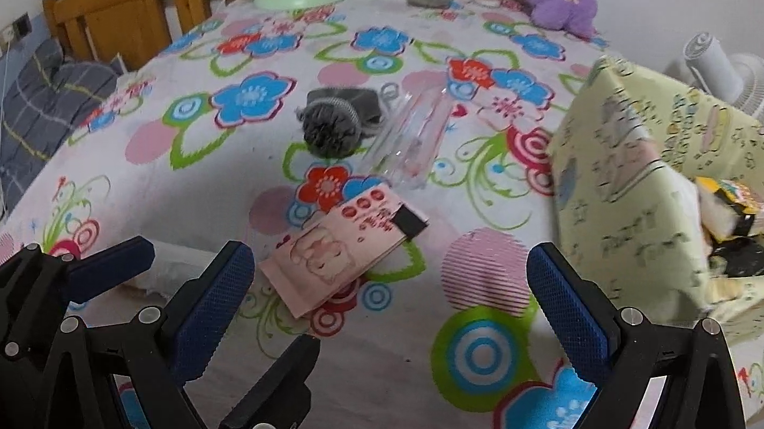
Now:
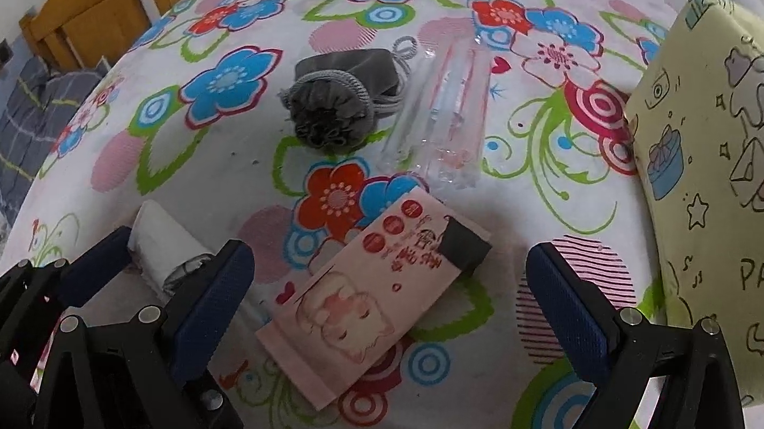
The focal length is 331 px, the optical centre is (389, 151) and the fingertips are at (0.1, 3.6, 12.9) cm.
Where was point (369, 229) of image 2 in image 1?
[346, 204]
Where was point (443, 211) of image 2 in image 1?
[398, 199]
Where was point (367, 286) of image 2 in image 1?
[341, 237]
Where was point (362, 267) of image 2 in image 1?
[339, 225]
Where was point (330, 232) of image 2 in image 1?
[320, 206]
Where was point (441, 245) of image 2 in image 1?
[394, 218]
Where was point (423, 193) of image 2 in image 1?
[386, 187]
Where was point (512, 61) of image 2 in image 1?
[470, 109]
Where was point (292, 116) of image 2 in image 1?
[304, 126]
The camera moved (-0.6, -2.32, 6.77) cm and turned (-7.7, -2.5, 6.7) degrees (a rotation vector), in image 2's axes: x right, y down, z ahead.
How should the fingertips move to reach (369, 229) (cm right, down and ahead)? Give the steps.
Match in image 1: (346, 204)
Lens distortion: small
Corrected for the turn = (346, 204) rotated by (7.7, 2.5, -6.7) degrees = (365, 163)
Shift in y = 163 - 229 = -66 px
Pixels from centre = 163 - 151 = 12 px
Depth = (focal length · move down - pixels from centre · move ahead) / shift = (331 · (-2.32) - 12 · 6.77) / (-66) = (-767.92 - 81.24) / (-66) = -849.16 / (-66) = 12.9 cm
Right of the camera = (x - centre x) · depth / focal length = (369 - 389) · 12.9 / 331 = -0.8 cm
Down from the camera = (y - centre y) · depth / focal length = (229 - 151) · 12.9 / 331 = 3.0 cm
From the fingertips = (right, down, depth) - fingertips = (-0.8, 3.0, 12.9) - (0.1, 3.6, 12.9) = (-0.9, -0.6, 0.0) cm
Between the fingers? yes
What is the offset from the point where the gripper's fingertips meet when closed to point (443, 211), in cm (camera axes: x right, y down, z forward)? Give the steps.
Match in image 1: (398, 199)
Lens distortion: small
Corrected for the turn = (398, 199) rotated by (7.7, 2.5, -6.7) degrees = (415, 152)
Shift in y = 152 - 211 = -59 px
Pixels from centre = 152 - 151 = 1 px
Depth = (focal length · move down - pixels from centre · move ahead) / shift = (331 · (-2.32) - 1 · 6.77) / (-59) = (-767.92 - 6.77) / (-59) = -774.69 / (-59) = 13.1 cm
Right of the camera = (x - centre x) · depth / focal length = (443 - 389) · 13.1 / 331 = 2.1 cm
Down from the camera = (y - centre y) · depth / focal length = (211 - 151) · 13.1 / 331 = 2.4 cm
From the fingertips = (right, down, depth) - fingertips = (2.1, 2.4, 13.1) - (0.1, 3.6, 12.9) = (2.0, -1.2, 0.2) cm
Between the fingers? maybe
